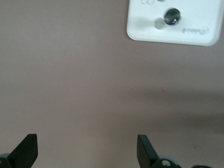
**The gripper must shift which way to line up with the bottle at (172, 16), left or right?**
right

**What's the along-axis gap between the gripper tips and the bottle at (172, 16)? Use inches.**
12.7 in

**In the wrist camera, up or down from the end effector centerline, how far is the bottle at (172, 16)? Use inches.**
8.3 in up

